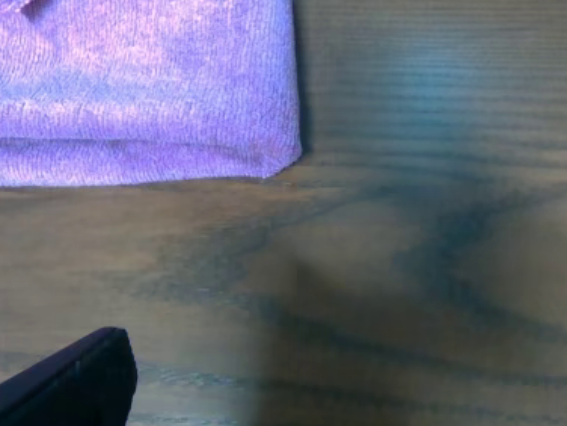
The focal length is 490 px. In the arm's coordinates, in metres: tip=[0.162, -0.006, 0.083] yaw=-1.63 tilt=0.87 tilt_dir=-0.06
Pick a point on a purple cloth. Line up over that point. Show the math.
Purple cloth: pixel (112, 82)
Spot straight below the gripper: (344, 370)
Error right in the image ~ -0.095 m
Error up in the image ~ 0.106 m
Image right, in the arm's axes = (cos(yaw), sin(yaw)) = (cos(-1.63), sin(-1.63)) = (-0.059, -0.998)
Image up, in the arm's axes = (-sin(yaw), cos(yaw)) = (0.998, -0.059)
Move = error right * image right + error up * image up = -0.095 * (-0.059, -0.998) + 0.106 * (0.998, -0.059) = (0.111, 0.089) m
Goal = tip + move = (0.162, -0.006) + (0.111, 0.089) = (0.273, 0.083) m
Distance to move = sqrt(0.111**2 + 0.089**2) = 0.142 m
Lined up to begin with (within 0.02 m)? 0.142 >= 0.02, so no
